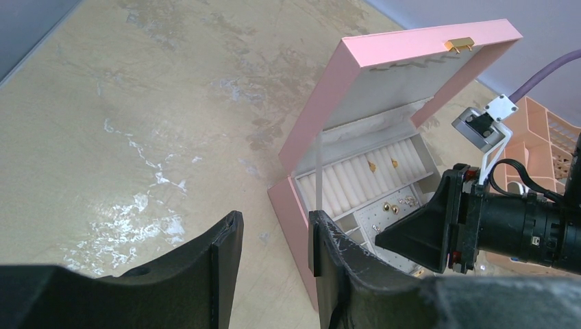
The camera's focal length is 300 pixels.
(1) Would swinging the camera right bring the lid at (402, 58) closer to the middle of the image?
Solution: yes
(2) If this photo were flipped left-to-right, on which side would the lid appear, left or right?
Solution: left
